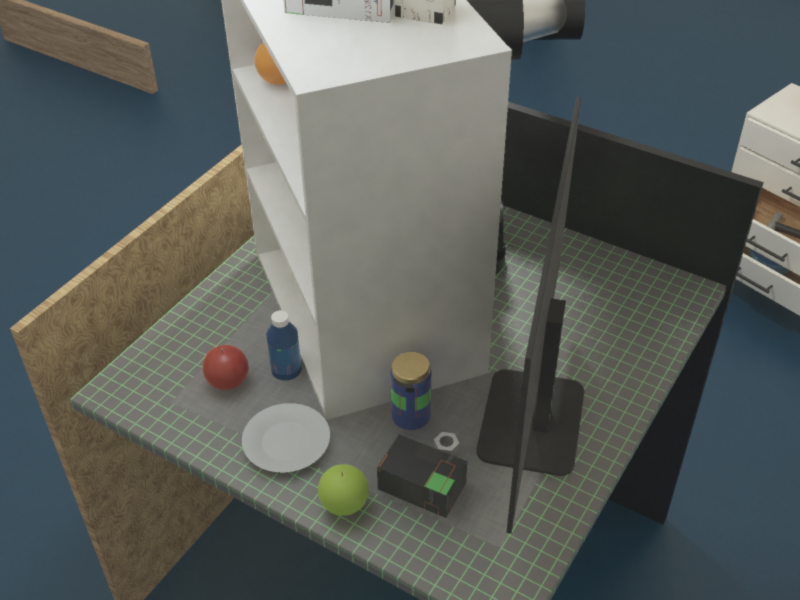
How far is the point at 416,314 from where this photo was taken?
68.66 inches

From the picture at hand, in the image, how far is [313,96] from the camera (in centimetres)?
138.7

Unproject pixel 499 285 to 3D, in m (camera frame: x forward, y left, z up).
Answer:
(2.096, -0.204, 0.030)

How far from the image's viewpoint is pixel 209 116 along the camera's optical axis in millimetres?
4070

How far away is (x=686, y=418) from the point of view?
2.379 m

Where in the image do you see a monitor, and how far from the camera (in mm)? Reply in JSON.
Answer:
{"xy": [505, 386], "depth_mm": 1882}

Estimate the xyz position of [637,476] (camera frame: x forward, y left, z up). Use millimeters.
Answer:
(2598, -602, -448)

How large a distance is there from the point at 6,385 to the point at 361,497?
1.769 m

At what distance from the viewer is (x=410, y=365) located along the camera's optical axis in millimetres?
1749

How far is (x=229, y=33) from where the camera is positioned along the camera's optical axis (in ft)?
5.913

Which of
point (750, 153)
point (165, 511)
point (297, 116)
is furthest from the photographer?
point (750, 153)

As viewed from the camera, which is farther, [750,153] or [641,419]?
[750,153]

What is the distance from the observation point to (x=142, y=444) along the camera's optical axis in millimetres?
1829

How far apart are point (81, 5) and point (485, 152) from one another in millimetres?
3754

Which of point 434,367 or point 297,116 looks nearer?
point 297,116

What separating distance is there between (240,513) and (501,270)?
3.458 ft

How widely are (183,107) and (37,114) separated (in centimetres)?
57.9

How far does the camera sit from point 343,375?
5.835 feet

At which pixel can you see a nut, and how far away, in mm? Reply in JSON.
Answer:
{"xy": [447, 439], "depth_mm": 1793}
